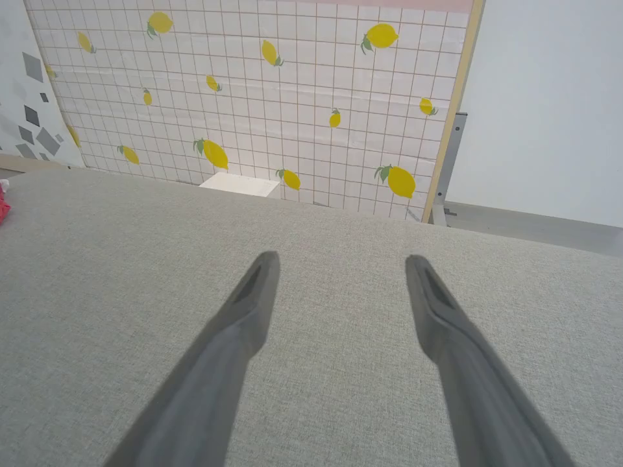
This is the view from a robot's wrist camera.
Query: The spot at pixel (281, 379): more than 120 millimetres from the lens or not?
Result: Yes
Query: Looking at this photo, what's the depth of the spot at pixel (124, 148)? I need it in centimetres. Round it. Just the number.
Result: 115
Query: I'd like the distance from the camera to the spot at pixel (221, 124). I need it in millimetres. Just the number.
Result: 985
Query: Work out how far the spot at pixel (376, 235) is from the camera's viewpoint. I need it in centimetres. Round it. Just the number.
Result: 40
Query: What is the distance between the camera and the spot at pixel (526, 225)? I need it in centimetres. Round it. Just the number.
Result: 104
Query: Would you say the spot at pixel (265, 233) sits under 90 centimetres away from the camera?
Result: Yes
